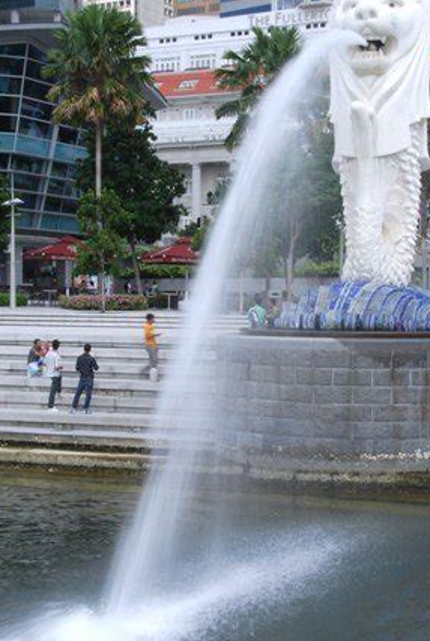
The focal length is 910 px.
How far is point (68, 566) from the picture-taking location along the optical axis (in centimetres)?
1063

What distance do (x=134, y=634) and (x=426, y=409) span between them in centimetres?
786

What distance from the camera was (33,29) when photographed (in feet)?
197

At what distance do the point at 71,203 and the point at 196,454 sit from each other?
58.4 m

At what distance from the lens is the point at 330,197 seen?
41.8 m

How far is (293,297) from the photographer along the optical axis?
140 feet

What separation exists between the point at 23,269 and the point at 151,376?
184ft

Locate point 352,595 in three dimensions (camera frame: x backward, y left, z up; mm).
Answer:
(-9804, -1478, -2957)

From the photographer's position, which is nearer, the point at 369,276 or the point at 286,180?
the point at 369,276

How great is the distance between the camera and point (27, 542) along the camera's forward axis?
11674mm

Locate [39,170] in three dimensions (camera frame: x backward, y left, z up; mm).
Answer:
(-68583, 13165, 11298)

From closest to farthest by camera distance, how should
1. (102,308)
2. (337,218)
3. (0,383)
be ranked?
(0,383)
(102,308)
(337,218)

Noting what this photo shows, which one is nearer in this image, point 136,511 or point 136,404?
point 136,511

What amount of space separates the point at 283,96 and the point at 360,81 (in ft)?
7.11

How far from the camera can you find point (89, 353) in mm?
18326

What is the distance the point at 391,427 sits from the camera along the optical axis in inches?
588

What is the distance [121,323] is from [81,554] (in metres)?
20.8

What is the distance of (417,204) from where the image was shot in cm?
1840

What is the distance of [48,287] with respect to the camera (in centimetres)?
7001

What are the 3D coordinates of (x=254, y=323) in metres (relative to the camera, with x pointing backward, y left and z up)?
(-20.39, -0.89, -0.07)

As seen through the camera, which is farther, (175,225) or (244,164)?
(175,225)

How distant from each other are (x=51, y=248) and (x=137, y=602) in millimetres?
45235

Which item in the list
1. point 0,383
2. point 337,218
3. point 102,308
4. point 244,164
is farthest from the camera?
point 337,218
